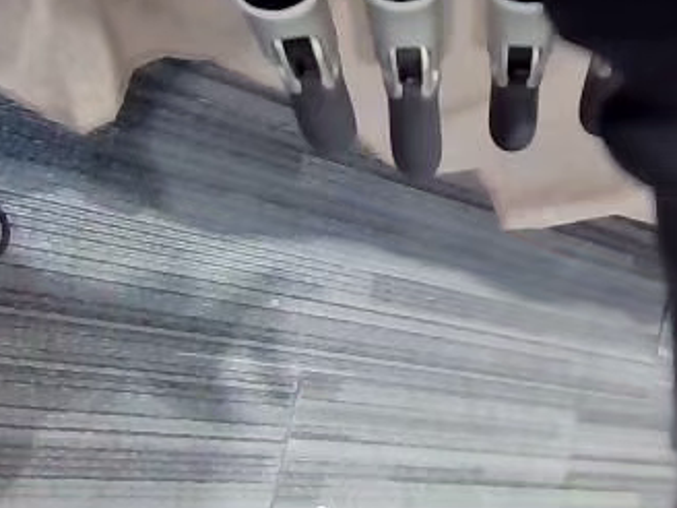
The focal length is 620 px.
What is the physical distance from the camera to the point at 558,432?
0.738 metres

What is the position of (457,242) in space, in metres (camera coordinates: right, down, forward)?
(0.131, -0.013, 0.679)

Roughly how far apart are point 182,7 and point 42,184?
0.364 meters

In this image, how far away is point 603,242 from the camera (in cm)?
75.4

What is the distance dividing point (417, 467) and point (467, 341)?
0.145 meters

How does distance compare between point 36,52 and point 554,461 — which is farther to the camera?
point 554,461

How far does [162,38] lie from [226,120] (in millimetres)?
345

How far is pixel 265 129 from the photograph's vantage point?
605 millimetres

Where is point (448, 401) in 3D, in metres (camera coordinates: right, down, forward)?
(0.122, 0.164, 0.682)

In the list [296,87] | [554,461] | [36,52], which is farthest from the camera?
[554,461]

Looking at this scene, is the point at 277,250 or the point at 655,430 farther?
the point at 655,430

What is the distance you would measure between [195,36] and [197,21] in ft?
0.034

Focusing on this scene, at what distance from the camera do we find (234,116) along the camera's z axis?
23.49 inches

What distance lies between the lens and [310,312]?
62.7 cm

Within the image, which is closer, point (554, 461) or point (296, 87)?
point (296, 87)

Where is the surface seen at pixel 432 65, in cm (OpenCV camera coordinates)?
(2.2, -4.5, 14.7)

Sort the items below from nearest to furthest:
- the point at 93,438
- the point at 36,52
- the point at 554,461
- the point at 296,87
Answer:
the point at 296,87 < the point at 36,52 < the point at 93,438 < the point at 554,461

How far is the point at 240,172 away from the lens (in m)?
0.600

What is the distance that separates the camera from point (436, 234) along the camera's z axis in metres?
0.669

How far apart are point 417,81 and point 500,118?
0.027 meters

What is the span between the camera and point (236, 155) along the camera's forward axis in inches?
23.53

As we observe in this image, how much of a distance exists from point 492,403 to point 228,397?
293 mm

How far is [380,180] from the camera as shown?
644 mm
